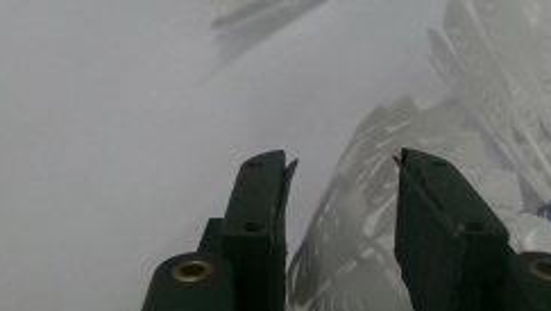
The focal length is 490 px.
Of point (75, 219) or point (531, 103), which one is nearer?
point (531, 103)

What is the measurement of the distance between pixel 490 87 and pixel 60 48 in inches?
7.81

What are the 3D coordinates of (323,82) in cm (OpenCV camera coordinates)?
(1.8, -2.8, 18.7)

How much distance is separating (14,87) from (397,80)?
17.3cm

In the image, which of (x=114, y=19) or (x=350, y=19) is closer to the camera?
(x=350, y=19)

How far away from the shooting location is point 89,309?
6.18 inches

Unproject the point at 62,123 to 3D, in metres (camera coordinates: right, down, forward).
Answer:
(-0.089, -0.013, 0.209)

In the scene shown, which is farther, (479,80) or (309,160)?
(309,160)

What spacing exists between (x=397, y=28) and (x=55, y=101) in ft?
0.49

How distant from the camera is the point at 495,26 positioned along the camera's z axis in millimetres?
122

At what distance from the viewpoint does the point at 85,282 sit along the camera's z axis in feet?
0.54

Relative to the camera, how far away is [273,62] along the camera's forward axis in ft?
0.66

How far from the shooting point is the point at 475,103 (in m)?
0.12

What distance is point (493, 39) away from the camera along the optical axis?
12.2cm

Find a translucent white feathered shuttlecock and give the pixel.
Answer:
(366, 266)

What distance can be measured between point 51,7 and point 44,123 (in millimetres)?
83

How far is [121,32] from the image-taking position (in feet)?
0.77

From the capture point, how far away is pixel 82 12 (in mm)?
252
